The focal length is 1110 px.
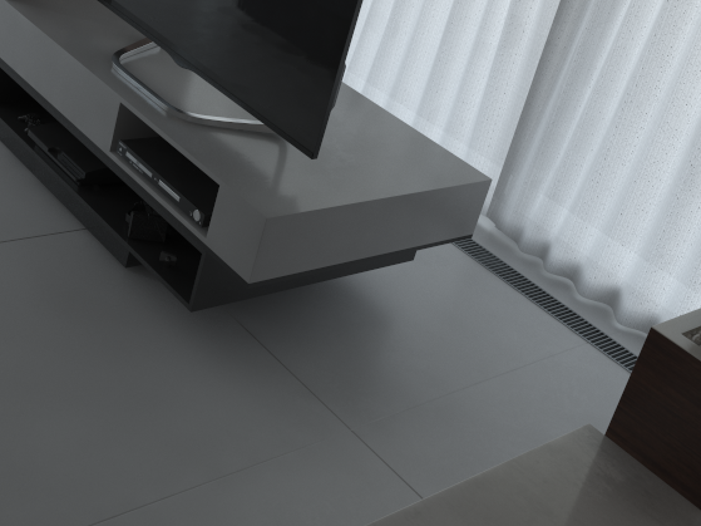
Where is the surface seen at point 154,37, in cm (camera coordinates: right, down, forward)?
(-59, -67, 325)

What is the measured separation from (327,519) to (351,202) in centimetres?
77

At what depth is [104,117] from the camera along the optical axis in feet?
10.3

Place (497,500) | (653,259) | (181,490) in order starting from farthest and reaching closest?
(653,259) > (181,490) > (497,500)

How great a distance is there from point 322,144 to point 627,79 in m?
1.17

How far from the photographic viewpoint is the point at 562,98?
12.5ft

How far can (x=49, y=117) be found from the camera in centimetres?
368

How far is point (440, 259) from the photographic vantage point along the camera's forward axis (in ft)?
12.7

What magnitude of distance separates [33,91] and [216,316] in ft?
3.08

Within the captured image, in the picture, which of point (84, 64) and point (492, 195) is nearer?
point (84, 64)

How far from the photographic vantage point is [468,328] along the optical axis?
3529 millimetres

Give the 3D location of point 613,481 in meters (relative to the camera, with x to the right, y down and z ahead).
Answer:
(0.39, 0.32, 1.72)

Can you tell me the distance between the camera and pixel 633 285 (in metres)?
3.74

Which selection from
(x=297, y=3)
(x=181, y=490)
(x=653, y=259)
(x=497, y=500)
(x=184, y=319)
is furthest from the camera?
(x=653, y=259)

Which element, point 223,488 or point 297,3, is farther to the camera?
point 297,3

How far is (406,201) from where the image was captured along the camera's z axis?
120 inches

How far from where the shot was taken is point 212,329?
3.13m

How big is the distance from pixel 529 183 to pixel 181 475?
1.88 metres

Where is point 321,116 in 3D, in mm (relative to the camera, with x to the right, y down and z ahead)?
(-73, -369, 2787)

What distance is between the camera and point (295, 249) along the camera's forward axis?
2.82m

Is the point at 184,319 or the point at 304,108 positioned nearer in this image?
the point at 304,108

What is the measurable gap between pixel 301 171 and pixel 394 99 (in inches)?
60.4

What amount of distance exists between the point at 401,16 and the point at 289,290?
4.73 feet
